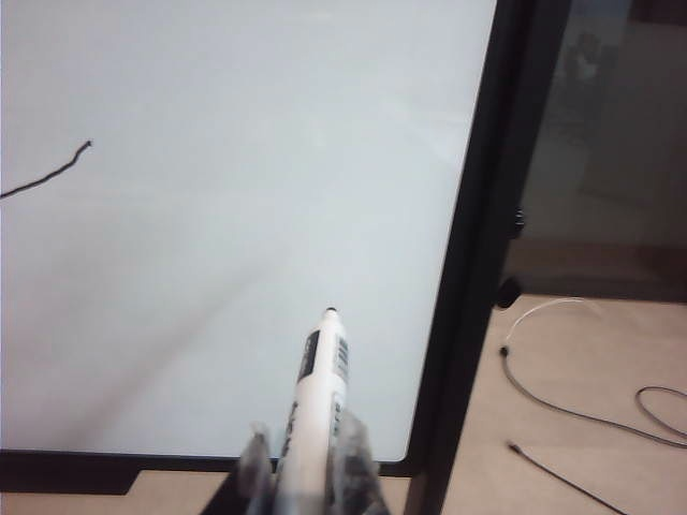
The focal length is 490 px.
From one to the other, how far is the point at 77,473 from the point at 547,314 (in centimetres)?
201.0

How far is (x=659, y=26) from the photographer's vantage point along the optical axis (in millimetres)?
1778

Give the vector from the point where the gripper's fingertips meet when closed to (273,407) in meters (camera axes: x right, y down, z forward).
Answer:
(-0.049, 0.077, 0.272)

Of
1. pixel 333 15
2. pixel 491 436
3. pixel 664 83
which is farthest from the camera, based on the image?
pixel 664 83

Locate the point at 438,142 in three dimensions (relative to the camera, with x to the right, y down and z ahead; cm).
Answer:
(5.4, -7.0, 29.9)

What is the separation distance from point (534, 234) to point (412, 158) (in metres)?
1.972

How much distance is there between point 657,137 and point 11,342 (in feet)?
7.425

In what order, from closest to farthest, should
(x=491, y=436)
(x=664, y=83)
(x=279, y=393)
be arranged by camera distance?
(x=279, y=393) < (x=491, y=436) < (x=664, y=83)

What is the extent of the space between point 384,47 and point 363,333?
0.617 ft

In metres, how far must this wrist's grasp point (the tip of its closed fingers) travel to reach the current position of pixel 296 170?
0.224

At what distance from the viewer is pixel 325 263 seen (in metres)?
0.326

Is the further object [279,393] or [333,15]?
[279,393]

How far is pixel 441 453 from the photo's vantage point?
38.9 cm

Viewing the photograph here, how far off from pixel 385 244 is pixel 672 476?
4.696 ft

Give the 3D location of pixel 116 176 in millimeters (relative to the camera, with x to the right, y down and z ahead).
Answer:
(-140, -48, 295)

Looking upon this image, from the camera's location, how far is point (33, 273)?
31.6cm

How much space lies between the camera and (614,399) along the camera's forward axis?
159.7 centimetres

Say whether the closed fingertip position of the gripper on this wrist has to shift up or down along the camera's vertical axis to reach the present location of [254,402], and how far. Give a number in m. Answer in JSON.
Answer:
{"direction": "down", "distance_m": 0.072}

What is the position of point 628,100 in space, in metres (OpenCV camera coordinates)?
(1.077, -0.602, 1.895)

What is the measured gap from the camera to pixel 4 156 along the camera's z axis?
0.939ft

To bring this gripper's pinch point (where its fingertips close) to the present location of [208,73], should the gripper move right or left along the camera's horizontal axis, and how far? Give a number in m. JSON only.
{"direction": "left", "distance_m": 0.070}

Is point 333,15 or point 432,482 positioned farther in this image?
point 432,482

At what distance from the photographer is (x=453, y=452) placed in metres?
0.389

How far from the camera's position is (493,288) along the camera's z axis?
1.074 feet

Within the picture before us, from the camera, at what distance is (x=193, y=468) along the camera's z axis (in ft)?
1.215

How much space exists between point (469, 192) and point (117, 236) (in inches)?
8.81

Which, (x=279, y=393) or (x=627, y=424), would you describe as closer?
(x=279, y=393)
